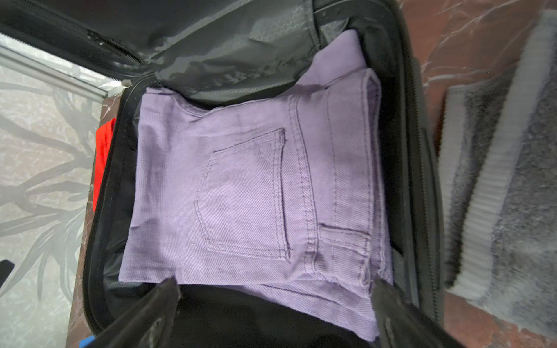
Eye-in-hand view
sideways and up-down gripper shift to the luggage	left by 4.3cm / up by 10.4cm
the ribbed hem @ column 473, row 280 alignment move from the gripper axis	right by 14.5cm / down by 3.8cm
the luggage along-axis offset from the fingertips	19.2cm
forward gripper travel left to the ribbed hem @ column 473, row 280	3.0cm
